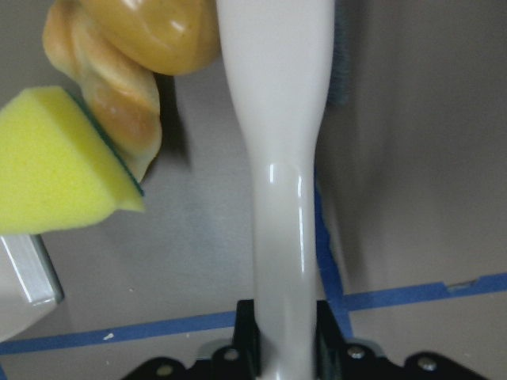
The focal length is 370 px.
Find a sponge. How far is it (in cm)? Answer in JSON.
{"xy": [64, 181], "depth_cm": 14.6}
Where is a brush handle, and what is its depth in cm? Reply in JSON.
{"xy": [277, 41], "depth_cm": 12.0}
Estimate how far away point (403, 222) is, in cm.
17.9
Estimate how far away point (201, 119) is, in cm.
18.2
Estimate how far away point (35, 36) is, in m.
0.185
